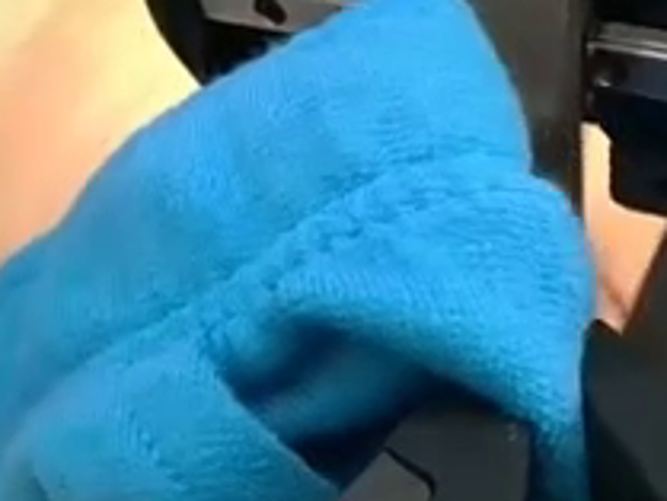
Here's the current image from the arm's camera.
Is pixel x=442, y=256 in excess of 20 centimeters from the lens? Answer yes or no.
No

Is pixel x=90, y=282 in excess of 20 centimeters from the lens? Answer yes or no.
No

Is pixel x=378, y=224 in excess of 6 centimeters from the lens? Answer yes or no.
Yes

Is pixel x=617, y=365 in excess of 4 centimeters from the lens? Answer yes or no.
Yes

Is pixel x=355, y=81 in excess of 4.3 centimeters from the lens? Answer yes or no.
Yes

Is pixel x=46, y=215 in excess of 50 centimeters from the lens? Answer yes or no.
No

